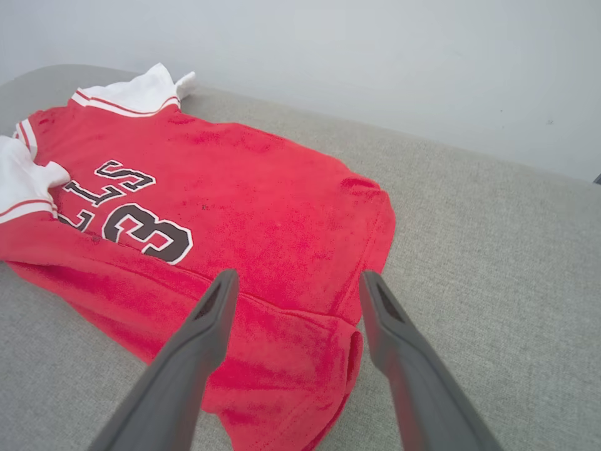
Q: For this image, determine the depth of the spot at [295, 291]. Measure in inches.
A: 8.7 in
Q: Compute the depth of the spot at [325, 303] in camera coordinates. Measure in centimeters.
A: 21.4 cm
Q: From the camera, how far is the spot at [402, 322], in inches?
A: 3.3 in
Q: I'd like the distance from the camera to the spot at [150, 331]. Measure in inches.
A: 7.9 in
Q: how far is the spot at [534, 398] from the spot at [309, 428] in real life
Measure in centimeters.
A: 13.7 cm
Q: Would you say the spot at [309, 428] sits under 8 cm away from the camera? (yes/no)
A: no
